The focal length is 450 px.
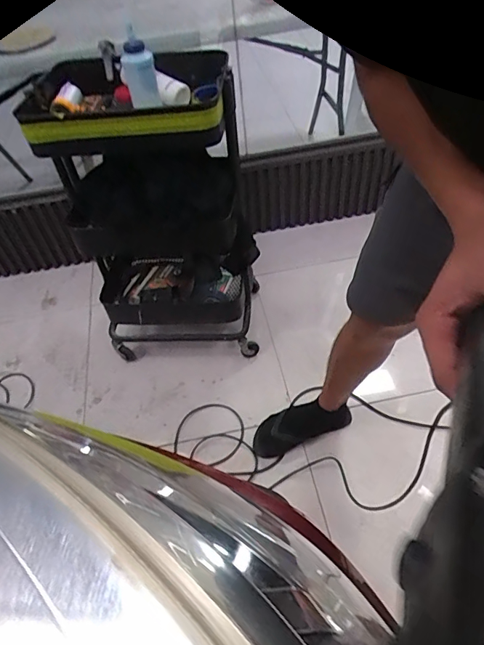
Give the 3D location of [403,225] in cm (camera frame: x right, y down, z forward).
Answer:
(26.0, -15.6, 71.9)

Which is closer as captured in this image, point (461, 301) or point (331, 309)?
point (461, 301)

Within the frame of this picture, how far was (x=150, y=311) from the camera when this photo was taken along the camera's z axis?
4.287 feet

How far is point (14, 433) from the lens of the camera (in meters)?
0.325

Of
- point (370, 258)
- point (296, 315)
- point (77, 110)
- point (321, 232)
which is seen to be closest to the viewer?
point (370, 258)

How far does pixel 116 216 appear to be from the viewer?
105.2 centimetres

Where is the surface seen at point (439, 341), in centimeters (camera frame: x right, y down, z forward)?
(13.6, 1.3, 30.8)

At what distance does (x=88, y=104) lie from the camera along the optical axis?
3.228 ft

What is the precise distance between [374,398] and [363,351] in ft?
1.437

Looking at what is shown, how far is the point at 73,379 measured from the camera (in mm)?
1427

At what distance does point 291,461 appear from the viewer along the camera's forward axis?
118.1cm

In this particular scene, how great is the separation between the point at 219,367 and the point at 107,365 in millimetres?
373

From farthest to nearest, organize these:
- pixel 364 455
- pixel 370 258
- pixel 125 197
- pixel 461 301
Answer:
pixel 364 455 → pixel 125 197 → pixel 370 258 → pixel 461 301

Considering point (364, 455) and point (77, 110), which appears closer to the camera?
point (77, 110)

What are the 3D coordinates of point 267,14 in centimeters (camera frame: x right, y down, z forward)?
(8.0, -98.3, 142.6)

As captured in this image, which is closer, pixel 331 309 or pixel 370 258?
pixel 370 258

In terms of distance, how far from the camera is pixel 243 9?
137.9 cm

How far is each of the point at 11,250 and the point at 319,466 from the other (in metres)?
1.330

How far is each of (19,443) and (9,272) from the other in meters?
1.622

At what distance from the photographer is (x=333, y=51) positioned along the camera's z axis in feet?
5.666

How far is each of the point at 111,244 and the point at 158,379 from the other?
1.424 feet

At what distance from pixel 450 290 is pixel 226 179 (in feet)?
2.932

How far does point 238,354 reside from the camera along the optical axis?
1403 millimetres
